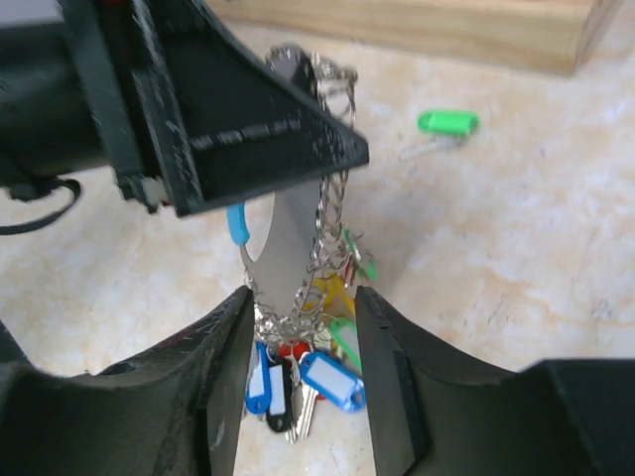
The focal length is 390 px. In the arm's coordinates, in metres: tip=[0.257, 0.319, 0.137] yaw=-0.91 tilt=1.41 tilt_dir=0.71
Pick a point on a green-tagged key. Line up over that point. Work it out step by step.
Green-tagged key: at (342, 329)
Spot straight below the gripper: (371, 365)
Gap right in the image ≈ -0.012 m
Gap up in the image ≈ 0.017 m
Image right, in the arm's axes = (cos(yaw), sin(yaw)) = (cos(-0.91), sin(-0.91)) = (0.614, -0.790)
Image up, in the arm's axes = (-sin(yaw), cos(yaw)) = (0.790, 0.614)
Move = gap right × image right + gap up × image up = -0.012 × (0.614, -0.790) + 0.017 × (0.790, 0.614) = (0.006, 0.020) m
Goal = tip + move = (0.257, 0.319) + (0.006, 0.020) = (0.263, 0.339) m
Distance to move = √(0.006² + 0.020²) = 0.021 m
Lined up to begin with (within 0.02 m)? 0.021 ≥ 0.02, so no
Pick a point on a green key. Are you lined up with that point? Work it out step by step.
Green key: at (454, 123)
Spot straight below the gripper: (371, 365)
Gap right in the image ≈ 0.084 m
Gap up in the image ≈ 0.174 m
Image right, in the arm's axes = (cos(yaw), sin(yaw)) = (cos(-0.91), sin(-0.91)) = (0.614, -0.790)
Image up, in the arm's axes = (-sin(yaw), cos(yaw)) = (0.790, 0.614)
Move = gap right × image right + gap up × image up = 0.084 × (0.614, -0.790) + 0.174 × (0.790, 0.614) = (0.189, 0.040) m
Goal = tip + move = (0.257, 0.319) + (0.189, 0.040) = (0.446, 0.359) m
Distance to move = √(0.189² + 0.040²) = 0.193 m
Lined up (within 0.02 m)? 0.193 ≥ 0.02, so no
